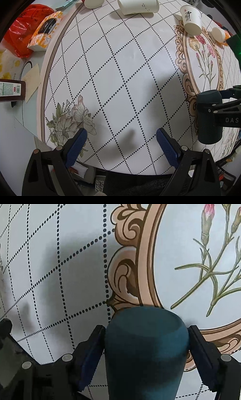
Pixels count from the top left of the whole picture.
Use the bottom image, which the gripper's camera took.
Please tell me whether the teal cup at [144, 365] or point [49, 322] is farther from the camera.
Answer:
The more distant is point [49, 322].
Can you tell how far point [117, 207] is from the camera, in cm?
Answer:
12.1 cm.
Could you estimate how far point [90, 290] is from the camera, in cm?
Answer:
16.0 cm.
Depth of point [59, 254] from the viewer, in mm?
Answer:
158 mm, roughly.
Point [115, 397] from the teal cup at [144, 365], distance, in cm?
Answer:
I get 4.5 cm.
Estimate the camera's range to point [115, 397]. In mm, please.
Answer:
I'd estimate 100 mm.
